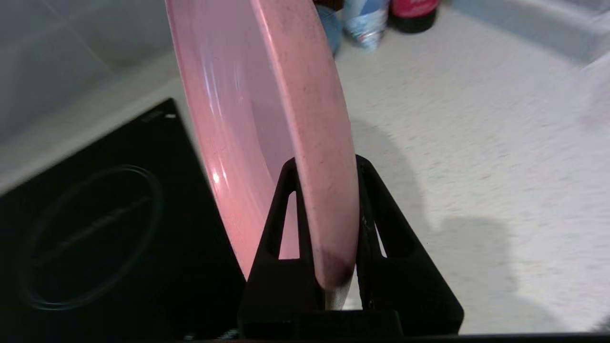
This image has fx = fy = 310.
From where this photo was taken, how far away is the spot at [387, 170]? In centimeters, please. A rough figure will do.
33 centimeters
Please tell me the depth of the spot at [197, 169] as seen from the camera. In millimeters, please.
383 millimeters
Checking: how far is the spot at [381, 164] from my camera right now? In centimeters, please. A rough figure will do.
34 centimeters
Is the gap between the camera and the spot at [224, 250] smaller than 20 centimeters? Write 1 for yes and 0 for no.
0
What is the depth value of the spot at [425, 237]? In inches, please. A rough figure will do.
11 inches
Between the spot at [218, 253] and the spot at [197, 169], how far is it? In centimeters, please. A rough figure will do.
13 centimeters
